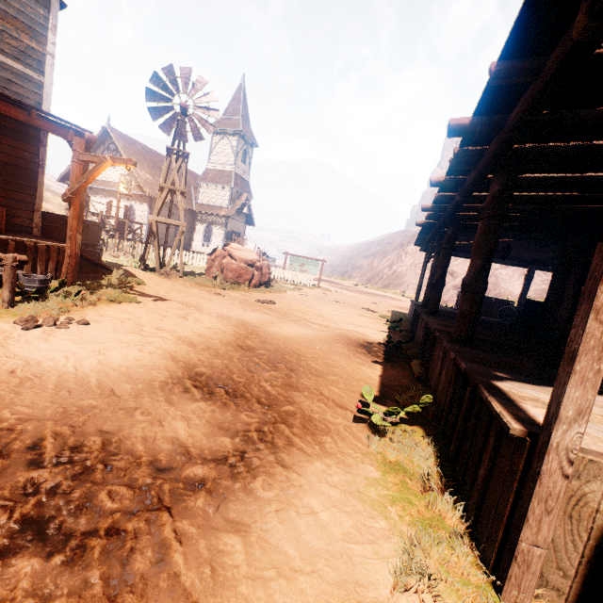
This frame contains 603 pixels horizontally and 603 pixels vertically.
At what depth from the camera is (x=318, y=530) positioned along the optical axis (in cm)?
195

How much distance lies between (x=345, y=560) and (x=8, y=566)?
5.63ft

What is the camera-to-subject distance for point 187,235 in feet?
104

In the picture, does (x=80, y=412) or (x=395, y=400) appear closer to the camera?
(x=80, y=412)

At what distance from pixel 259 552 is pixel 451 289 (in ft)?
144

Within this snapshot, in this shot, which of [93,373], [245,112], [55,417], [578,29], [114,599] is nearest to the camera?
[114,599]

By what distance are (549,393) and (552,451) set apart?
134 centimetres

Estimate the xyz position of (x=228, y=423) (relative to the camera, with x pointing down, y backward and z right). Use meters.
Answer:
(1.21, -2.98, -0.72)

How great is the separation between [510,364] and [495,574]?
2418 mm

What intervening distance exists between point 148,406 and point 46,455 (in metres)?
0.91

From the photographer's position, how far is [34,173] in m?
8.12

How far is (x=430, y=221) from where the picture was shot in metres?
9.04

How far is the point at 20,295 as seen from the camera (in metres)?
5.36

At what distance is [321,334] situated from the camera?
25.4 ft

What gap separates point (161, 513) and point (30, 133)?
33.9ft

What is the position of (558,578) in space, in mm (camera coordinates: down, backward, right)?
(1574, -1716, 1461)

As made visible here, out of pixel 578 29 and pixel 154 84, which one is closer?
pixel 578 29

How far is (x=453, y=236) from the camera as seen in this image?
7.96 m

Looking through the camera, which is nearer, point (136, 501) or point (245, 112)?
point (136, 501)

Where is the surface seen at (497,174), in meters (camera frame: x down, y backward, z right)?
(-1.78, -4.24, 2.75)

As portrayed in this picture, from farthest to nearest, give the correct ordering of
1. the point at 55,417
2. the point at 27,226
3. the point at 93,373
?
the point at 27,226, the point at 93,373, the point at 55,417

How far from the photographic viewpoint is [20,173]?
25.8 feet

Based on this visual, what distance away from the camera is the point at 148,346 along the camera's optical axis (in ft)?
15.2
